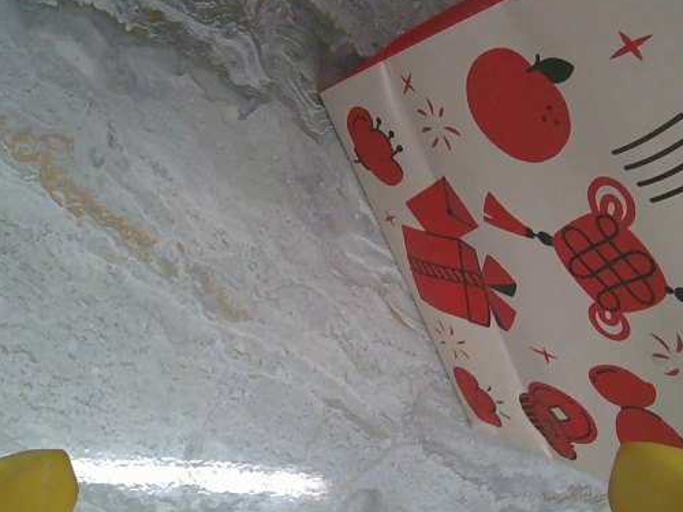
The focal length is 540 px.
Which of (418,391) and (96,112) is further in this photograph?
(418,391)

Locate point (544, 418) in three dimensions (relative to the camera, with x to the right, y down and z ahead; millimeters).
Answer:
(93, 75, 245)

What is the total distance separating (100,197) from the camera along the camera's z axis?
209 mm

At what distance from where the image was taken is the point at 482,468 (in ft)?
1.061

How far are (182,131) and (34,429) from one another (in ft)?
0.431

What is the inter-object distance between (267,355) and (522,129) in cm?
14.7

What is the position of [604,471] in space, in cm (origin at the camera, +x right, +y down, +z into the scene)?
(11.4, 9.3, 22.8)

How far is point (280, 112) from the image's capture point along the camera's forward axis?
24.6 cm

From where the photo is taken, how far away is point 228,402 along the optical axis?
23.9 centimetres

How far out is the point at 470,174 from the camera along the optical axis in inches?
8.13

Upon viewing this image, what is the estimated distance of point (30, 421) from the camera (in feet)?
0.654

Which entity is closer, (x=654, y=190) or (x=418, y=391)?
(x=654, y=190)

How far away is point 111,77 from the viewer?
0.686 feet

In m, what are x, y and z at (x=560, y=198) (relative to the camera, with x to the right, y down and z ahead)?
(0.072, -0.019, 0.178)

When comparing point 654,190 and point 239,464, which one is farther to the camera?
point 239,464

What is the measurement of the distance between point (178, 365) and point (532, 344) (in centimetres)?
15.1

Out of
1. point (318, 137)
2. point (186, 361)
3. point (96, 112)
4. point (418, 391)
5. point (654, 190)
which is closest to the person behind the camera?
point (654, 190)

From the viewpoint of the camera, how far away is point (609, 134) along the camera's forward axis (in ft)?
0.508

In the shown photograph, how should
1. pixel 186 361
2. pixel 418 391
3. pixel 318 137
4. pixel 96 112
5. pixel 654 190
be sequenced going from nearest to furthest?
pixel 654 190
pixel 96 112
pixel 186 361
pixel 318 137
pixel 418 391

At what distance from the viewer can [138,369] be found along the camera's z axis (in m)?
0.219

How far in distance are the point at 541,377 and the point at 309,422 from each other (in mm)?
111

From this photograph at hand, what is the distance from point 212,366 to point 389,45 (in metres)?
0.155

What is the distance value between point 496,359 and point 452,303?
0.109 ft
